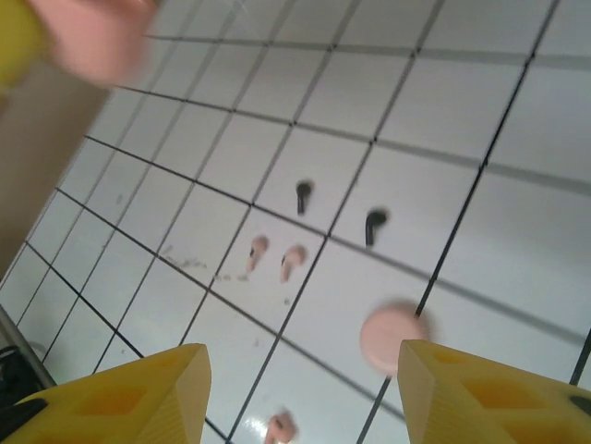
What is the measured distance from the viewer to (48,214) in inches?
23.34

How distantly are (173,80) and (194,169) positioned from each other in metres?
0.184

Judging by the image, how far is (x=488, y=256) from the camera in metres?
0.267

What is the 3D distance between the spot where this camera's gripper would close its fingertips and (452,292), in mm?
213

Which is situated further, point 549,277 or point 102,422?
point 549,277

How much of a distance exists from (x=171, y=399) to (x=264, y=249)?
0.972 feet

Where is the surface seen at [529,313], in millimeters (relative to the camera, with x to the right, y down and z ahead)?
(158, 59, 244)

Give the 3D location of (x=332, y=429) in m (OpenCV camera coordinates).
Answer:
(0.029, 0.157, 0.279)

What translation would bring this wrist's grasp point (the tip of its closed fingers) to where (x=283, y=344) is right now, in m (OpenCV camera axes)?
(-0.013, 0.070, 0.229)

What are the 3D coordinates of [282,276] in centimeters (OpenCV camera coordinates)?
(-1.2, 4.7, 33.9)

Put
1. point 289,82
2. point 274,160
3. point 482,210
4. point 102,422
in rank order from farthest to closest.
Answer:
point 289,82, point 274,160, point 482,210, point 102,422

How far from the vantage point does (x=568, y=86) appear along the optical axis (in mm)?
279

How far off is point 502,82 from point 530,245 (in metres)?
0.143

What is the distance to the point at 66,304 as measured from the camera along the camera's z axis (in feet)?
1.613

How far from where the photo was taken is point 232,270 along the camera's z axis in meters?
0.376

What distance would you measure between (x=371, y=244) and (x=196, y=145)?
27.7cm

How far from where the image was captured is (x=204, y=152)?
45.7 centimetres

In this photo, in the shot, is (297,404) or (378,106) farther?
(378,106)

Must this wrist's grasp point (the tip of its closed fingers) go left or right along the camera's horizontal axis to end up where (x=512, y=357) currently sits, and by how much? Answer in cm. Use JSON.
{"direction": "right", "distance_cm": 14.3}

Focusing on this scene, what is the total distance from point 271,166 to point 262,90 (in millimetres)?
111

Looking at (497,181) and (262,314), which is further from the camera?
(262,314)

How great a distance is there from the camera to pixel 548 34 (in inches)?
11.77

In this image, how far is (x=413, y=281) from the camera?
28.7 cm

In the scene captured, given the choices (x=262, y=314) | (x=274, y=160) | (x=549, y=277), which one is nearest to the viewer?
(x=549, y=277)

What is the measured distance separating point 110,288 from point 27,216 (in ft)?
1.041

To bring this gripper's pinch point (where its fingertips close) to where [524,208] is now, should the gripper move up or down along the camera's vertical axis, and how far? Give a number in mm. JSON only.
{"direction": "up", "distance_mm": 47}

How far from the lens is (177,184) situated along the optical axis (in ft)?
1.512
